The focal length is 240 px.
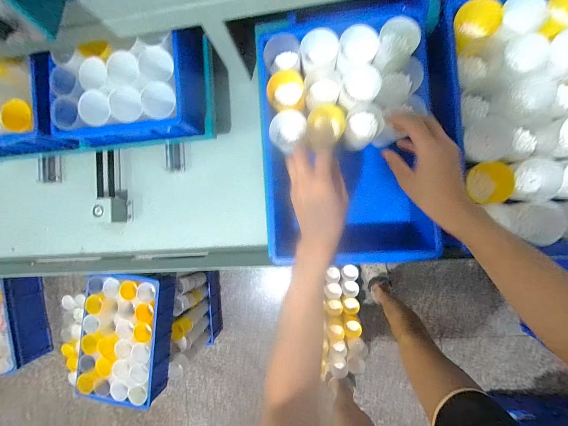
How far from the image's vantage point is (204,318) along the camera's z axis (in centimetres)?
100.1

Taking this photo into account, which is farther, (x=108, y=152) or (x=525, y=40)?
(x=108, y=152)

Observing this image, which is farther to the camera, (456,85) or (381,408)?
(381,408)

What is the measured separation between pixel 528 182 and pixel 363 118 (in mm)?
285

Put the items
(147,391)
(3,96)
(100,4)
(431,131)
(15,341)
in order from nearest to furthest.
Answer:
1. (431,131)
2. (100,4)
3. (3,96)
4. (147,391)
5. (15,341)

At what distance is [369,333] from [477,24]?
3.519 ft

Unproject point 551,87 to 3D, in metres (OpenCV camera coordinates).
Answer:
(0.406, -0.190, 0.368)

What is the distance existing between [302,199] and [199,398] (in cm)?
133.0

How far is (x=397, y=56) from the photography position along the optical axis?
1.371ft

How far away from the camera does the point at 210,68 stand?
0.537 metres

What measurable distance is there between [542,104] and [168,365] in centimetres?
115.7

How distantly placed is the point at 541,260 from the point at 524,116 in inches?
10.66

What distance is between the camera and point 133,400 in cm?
74.2

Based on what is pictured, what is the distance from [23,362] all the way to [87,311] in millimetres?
943

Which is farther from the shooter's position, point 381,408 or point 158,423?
point 158,423

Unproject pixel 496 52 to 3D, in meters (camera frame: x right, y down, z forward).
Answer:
(0.341, -0.258, 0.389)

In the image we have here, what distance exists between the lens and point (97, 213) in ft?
1.843

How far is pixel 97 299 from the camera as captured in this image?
776mm

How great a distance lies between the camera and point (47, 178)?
0.636 m

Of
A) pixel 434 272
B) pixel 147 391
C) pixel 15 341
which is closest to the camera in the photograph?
pixel 147 391

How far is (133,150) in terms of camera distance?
1.970ft

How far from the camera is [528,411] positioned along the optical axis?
95.0cm

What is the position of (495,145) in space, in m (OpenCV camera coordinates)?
(0.336, -0.107, 0.384)
